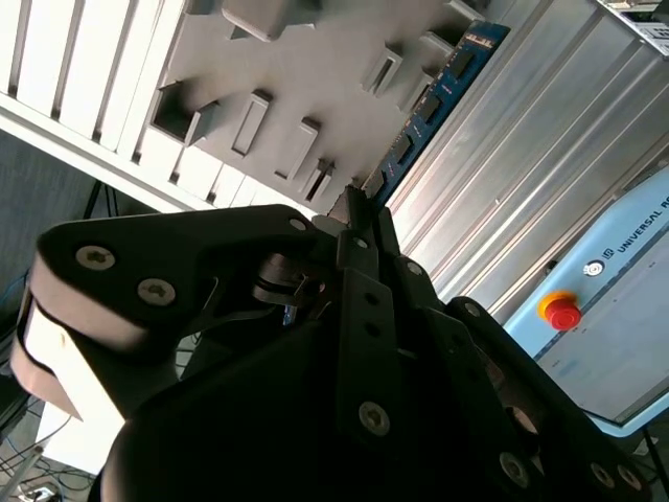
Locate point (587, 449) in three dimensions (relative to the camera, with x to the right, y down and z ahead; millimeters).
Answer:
(54, 43, 87)

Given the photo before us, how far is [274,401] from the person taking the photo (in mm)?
70

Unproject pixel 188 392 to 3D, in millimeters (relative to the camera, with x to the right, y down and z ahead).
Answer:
(-23, 23, 64)

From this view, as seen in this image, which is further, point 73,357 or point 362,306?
point 362,306

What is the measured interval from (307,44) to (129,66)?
159mm

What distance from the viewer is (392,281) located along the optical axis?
0.414 feet

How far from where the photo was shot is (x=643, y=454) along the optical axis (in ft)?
5.776

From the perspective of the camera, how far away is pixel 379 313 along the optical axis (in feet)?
0.311

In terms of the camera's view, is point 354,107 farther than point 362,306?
Yes

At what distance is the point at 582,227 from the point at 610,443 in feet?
1.183

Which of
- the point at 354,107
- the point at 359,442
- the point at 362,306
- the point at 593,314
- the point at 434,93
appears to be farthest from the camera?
the point at 593,314

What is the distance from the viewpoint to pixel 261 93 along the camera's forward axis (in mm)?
351

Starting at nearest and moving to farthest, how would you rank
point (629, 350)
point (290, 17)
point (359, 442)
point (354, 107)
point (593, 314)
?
point (359, 442), point (290, 17), point (354, 107), point (593, 314), point (629, 350)

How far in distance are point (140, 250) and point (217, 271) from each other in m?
0.021

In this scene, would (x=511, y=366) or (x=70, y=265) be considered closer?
(x=70, y=265)

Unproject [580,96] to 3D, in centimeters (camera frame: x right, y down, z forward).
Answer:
(20.6, -12.5, 34.1)

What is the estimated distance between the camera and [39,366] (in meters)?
0.087

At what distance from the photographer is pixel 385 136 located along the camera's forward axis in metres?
0.363

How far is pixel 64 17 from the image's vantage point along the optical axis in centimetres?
33.9

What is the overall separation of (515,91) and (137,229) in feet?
1.127

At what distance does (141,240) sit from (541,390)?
99 mm

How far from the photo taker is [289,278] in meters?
0.114

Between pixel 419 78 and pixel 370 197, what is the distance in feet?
0.679
